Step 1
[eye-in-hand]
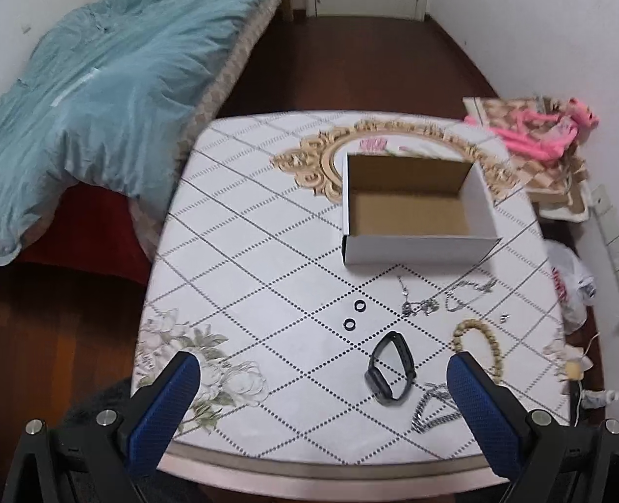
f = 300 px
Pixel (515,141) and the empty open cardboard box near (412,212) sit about 69 centimeters from each other.
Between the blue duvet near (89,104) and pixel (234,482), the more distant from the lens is the blue duvet near (89,104).
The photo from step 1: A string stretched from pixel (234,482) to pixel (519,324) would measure 39 centimeters.
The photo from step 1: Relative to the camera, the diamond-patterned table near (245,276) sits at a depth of 37 centimeters.
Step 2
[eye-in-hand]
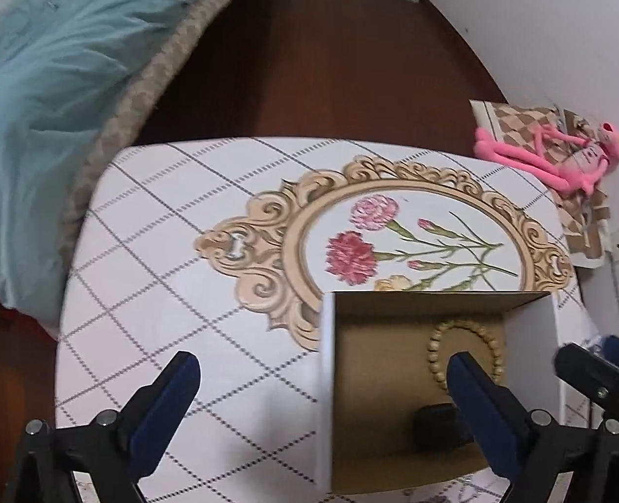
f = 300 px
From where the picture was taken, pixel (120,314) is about 23 centimeters away.
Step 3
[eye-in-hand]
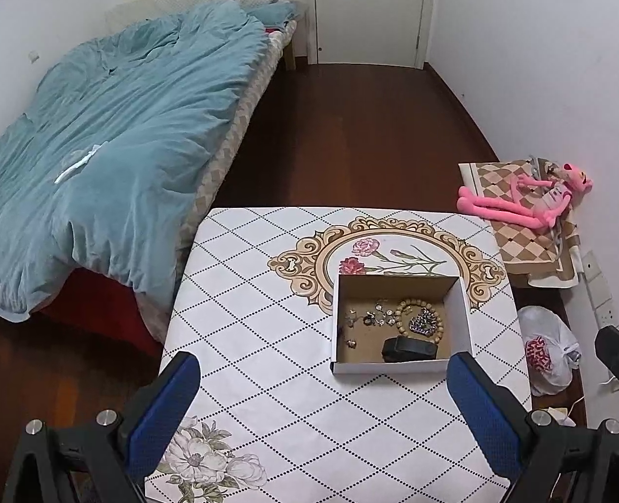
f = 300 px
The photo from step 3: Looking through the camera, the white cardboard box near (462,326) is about 36 centimeters away.
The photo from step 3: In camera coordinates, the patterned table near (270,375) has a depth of 39 centimeters.
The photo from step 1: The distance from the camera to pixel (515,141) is 75 centimeters.
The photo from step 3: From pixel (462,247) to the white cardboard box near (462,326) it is 19 centimeters.
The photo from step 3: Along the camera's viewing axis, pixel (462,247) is 49 centimeters out.
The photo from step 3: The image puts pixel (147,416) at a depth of 7 centimeters.
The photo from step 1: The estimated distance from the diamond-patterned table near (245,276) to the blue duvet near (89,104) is 39 centimeters.
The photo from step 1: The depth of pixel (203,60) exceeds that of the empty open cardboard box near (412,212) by 13 centimeters.
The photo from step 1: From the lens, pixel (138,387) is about 31 centimeters away.
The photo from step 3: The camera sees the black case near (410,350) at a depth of 35 centimeters.
